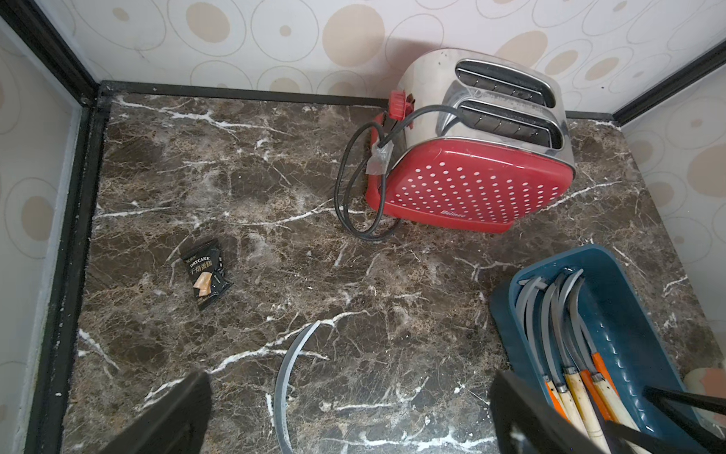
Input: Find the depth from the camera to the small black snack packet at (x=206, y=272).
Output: 37.9 cm
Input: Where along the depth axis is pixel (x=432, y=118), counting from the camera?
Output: 36.0 cm
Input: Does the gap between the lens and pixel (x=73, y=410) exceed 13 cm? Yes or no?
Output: yes
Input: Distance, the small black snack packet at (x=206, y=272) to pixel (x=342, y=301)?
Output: 19.7 cm
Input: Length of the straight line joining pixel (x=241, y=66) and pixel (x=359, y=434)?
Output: 57.7 cm
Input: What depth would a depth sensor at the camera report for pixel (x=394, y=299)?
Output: 46.0 cm
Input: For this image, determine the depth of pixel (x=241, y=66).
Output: 49.0 cm
